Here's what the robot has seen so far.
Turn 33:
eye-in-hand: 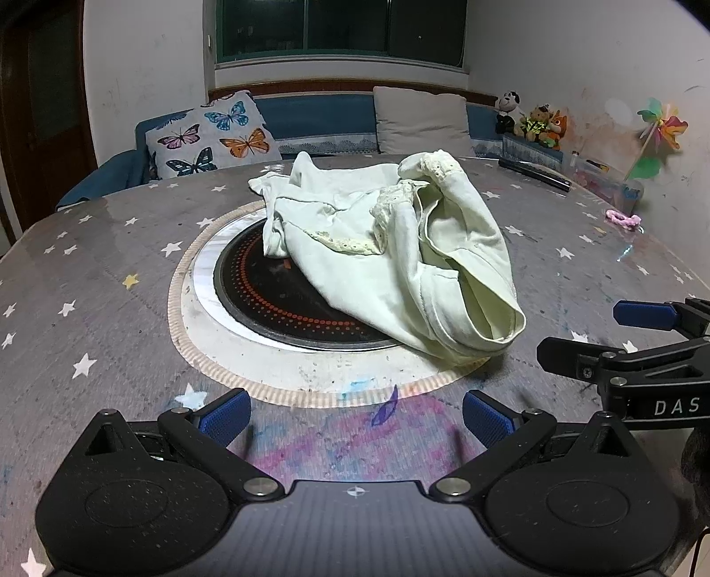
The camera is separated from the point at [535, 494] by 5.2 centimeters.
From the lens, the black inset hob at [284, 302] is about 25.3 centimeters away.
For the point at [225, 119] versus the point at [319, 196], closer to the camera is the point at [319, 196].
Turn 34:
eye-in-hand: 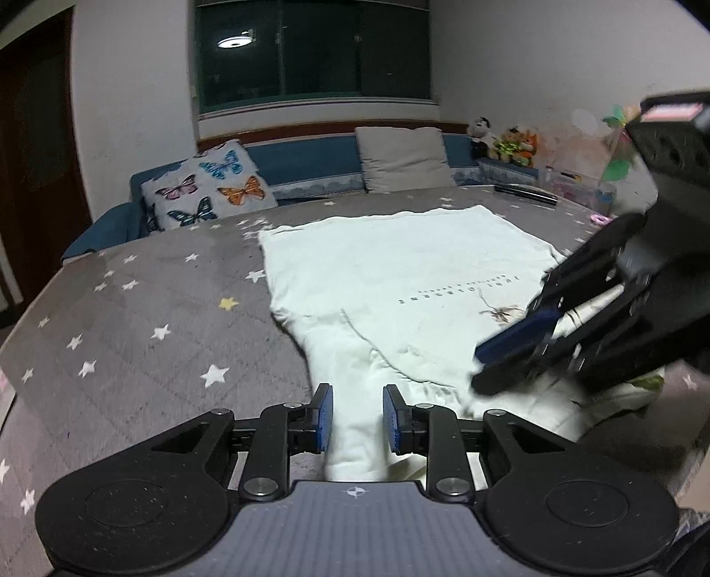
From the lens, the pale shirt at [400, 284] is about 34.6 centimeters away.
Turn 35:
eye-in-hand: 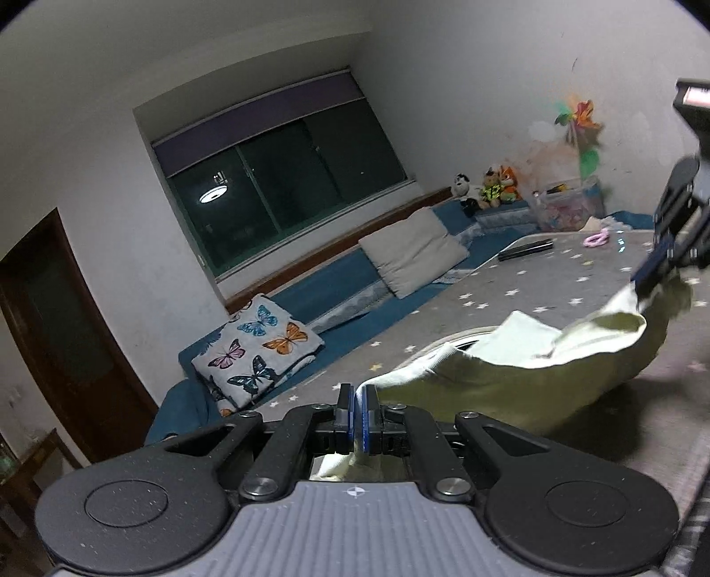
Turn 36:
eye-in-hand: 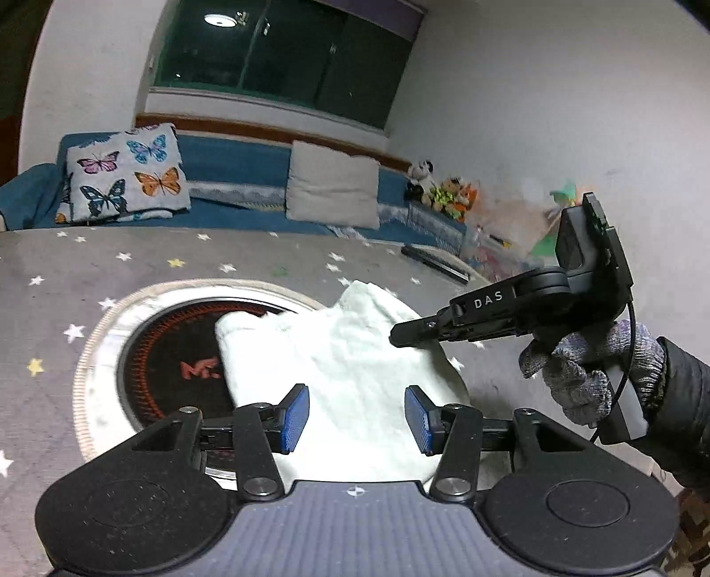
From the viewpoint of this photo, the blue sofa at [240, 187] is 172.6 centimeters away.
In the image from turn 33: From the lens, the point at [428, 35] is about 205.4 centimeters away.
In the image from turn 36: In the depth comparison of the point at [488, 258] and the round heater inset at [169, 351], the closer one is the round heater inset at [169, 351].
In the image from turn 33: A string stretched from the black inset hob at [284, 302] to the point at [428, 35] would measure 306.0 centimeters.
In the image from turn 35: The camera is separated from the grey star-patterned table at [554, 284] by 57.6 centimeters.
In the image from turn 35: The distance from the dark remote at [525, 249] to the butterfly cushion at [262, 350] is 138.2 centimeters.
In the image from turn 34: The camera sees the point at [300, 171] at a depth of 184.0 centimeters.
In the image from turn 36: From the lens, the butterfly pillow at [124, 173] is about 113.9 centimeters away.
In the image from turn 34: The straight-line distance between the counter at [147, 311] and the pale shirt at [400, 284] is 28.7 centimeters.
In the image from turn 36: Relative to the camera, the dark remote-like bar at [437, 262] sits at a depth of 70.6 centimeters.
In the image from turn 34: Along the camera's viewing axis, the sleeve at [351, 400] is 18.7 centimeters out.
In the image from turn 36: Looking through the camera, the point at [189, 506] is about 4.9 centimeters away.
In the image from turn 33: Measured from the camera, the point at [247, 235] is 33.9 centimeters away.
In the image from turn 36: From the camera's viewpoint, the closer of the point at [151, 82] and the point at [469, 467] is the point at [469, 467].
